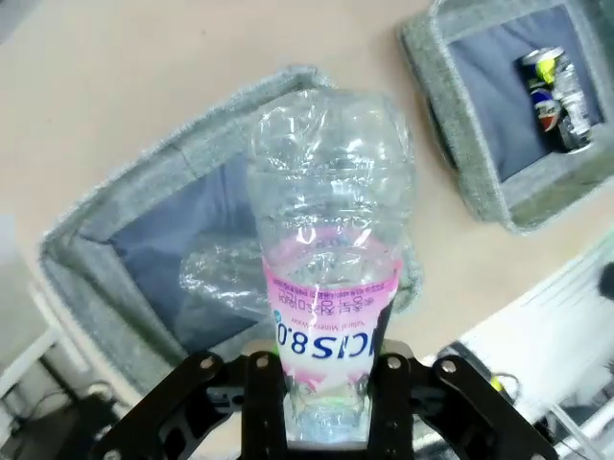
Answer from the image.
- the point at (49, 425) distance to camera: 108.7 centimeters
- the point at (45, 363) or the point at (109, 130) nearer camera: The point at (109, 130)
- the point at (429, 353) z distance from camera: 38.5 centimeters
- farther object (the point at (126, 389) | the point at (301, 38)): The point at (126, 389)
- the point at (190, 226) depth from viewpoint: 31.8 centimeters
